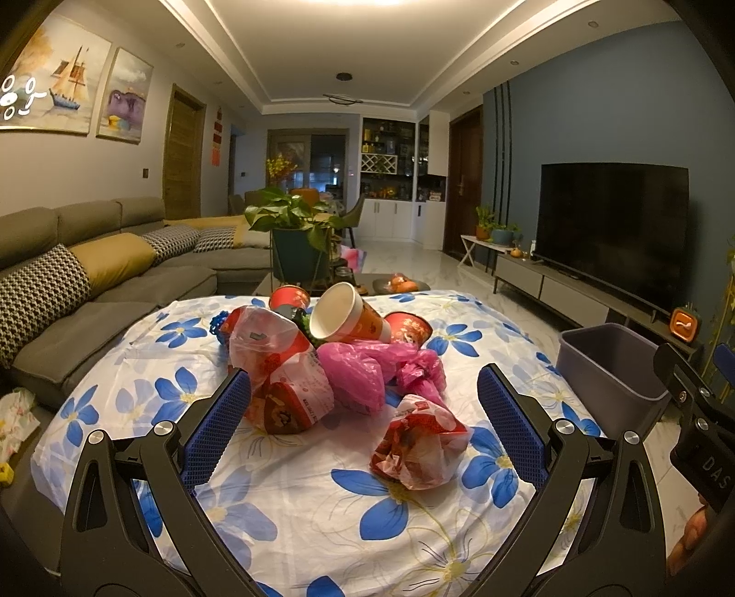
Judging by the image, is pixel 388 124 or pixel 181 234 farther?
pixel 388 124

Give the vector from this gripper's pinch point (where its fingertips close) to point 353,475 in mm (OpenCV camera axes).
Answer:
(-10, 133, 88)

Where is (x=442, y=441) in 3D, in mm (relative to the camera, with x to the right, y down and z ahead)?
(65, 124, 204)

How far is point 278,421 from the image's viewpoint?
10.14 inches

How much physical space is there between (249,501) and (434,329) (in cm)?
37.5

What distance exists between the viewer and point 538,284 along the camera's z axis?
1.85 metres

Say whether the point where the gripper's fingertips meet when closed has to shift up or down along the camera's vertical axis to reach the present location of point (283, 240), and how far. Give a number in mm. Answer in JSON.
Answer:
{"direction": "up", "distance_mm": 179}

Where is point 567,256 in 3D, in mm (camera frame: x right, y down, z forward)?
(1585, -283, 1773)

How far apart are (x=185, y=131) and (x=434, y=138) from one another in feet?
12.60

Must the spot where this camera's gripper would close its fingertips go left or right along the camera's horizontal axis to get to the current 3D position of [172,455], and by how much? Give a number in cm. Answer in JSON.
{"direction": "left", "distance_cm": 5.4}

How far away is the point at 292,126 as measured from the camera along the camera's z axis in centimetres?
445.4

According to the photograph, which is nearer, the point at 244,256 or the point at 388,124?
the point at 244,256

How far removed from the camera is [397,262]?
3.57 metres

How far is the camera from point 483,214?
115.28 inches

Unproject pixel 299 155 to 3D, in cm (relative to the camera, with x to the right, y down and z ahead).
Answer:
(-123.7, -257.5, 470.0)

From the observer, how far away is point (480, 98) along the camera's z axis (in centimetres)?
297.6

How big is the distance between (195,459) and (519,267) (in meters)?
2.46

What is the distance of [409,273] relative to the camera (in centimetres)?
310.9

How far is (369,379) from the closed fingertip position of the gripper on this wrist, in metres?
0.12

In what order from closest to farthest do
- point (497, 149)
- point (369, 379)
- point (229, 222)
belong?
1. point (369, 379)
2. point (229, 222)
3. point (497, 149)

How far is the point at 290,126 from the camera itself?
14.578 ft

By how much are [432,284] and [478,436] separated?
2.57 metres

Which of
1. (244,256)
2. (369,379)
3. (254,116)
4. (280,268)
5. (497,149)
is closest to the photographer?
(369,379)

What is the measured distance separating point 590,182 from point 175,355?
92.70 inches

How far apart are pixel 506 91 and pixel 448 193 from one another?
219.7cm

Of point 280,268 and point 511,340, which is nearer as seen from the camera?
point 511,340

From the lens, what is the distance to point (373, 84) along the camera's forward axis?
3.44m
